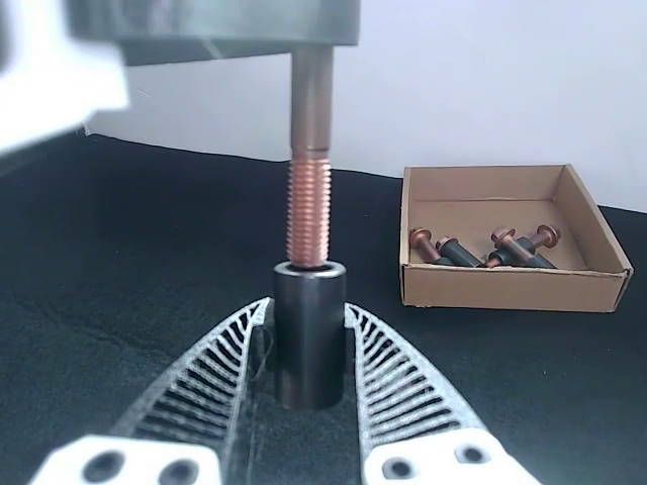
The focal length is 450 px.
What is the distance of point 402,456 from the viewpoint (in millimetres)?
75

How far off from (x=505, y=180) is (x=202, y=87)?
1.200 ft

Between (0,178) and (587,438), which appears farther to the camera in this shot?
(0,178)

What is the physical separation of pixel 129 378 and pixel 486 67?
38.5cm

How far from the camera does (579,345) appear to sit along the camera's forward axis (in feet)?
1.02

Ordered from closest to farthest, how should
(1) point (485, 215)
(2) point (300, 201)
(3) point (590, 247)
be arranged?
1. (2) point (300, 201)
2. (3) point (590, 247)
3. (1) point (485, 215)

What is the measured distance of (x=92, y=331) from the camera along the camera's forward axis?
14.23 inches

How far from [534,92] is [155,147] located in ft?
1.62

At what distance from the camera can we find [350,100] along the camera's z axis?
1.572 ft

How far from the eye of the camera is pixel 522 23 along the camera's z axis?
37.7 cm

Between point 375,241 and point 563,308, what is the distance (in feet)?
0.54

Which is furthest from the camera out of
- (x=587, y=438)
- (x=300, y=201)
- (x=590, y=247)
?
(x=590, y=247)

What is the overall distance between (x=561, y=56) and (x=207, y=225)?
35.9 cm

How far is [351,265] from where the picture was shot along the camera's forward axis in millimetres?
401

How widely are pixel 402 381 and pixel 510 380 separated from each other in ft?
0.74

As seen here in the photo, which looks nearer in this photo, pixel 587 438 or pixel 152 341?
pixel 587 438

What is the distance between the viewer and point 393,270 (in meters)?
0.39

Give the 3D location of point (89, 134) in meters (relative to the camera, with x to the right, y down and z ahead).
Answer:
(-0.376, -0.166, 0.703)

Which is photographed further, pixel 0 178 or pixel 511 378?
pixel 0 178

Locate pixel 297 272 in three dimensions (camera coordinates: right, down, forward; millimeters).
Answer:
(-9, 8, 115)

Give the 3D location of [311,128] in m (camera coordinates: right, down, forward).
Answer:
(-0.005, -0.026, 0.104)

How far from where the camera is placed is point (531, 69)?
39.3 cm

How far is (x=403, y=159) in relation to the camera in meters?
0.49
